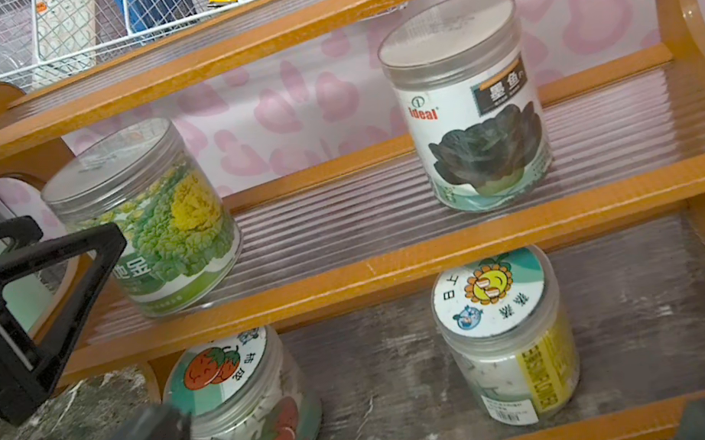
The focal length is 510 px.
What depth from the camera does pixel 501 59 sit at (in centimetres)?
25.9

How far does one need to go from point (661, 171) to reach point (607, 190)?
3.1 centimetres

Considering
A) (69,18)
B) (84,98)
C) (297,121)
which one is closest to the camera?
(84,98)

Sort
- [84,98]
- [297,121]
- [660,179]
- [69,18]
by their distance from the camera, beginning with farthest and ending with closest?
[297,121] → [69,18] → [84,98] → [660,179]

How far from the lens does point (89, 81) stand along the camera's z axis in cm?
38.2

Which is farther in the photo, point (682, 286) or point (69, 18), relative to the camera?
point (69, 18)

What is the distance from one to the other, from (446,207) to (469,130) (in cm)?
6.8

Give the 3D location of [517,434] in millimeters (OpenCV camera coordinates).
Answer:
(119, 139, 375)

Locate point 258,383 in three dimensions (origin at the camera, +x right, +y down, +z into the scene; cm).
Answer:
(-6.2, 10.2, 38.9)

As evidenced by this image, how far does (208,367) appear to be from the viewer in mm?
408

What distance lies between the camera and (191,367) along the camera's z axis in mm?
417

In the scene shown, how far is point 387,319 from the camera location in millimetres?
503

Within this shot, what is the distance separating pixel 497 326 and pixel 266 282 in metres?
0.154

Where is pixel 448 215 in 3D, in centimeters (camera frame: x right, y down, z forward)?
(6.3, -0.4, 32.8)

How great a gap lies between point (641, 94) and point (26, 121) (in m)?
0.400

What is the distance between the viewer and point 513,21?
26.2 cm

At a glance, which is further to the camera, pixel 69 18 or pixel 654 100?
pixel 69 18

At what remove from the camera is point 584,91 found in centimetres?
35.3

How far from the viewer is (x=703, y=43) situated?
11.43 inches

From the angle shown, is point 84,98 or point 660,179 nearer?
point 660,179

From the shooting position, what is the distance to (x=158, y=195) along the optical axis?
0.348 m

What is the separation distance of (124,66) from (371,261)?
217 millimetres

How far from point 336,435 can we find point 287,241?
15.9 centimetres
